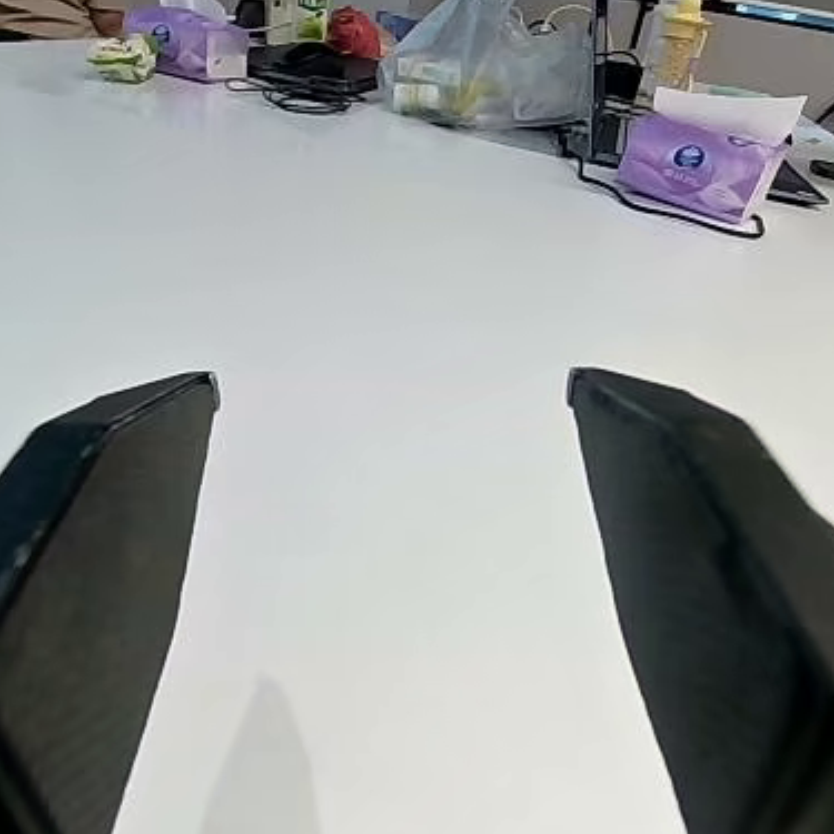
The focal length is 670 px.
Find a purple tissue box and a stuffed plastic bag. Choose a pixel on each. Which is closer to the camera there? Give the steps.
Purple tissue box: pixel (695, 167), depth: about 60.2 cm
Stuffed plastic bag: pixel (472, 67), depth: about 78.3 cm
Depths: 60.2 < 78.3
Closer to the camera: purple tissue box
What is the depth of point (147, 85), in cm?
75.0
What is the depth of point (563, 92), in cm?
80.0
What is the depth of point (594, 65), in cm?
75.8
